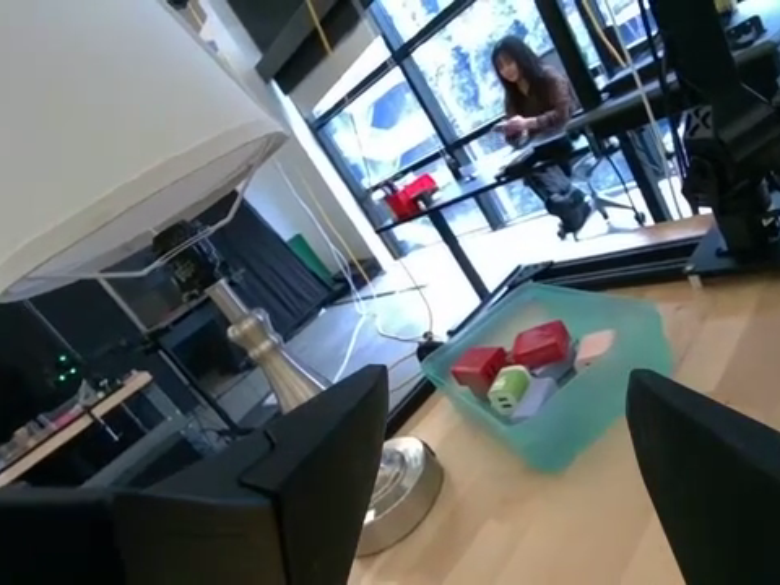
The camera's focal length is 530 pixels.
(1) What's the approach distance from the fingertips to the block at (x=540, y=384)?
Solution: around 0.358 m
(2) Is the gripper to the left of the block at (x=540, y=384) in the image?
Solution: yep
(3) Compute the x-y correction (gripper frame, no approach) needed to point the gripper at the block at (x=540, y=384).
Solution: 0.070 m right and 0.199 m down
